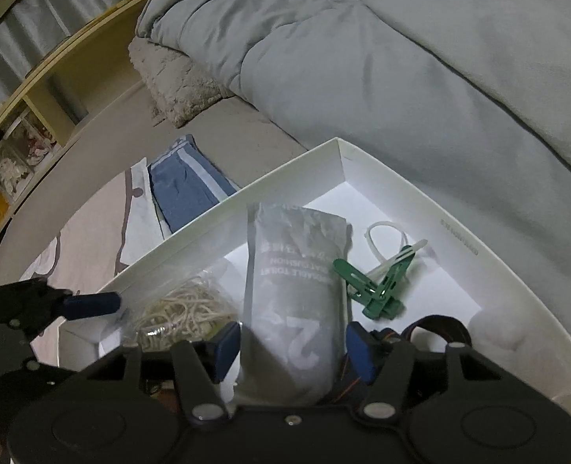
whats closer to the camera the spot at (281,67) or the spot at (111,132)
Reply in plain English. The spot at (281,67) is in front.
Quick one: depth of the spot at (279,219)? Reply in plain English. About 21.0 centimetres.
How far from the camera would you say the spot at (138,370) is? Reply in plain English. I'd say 6.7 centimetres.
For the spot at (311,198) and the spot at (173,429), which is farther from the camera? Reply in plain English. That would be the spot at (311,198).
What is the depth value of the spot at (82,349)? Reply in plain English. It's about 21.9 centimetres away.
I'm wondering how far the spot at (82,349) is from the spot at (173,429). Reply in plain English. My estimate is 25.8 centimetres.
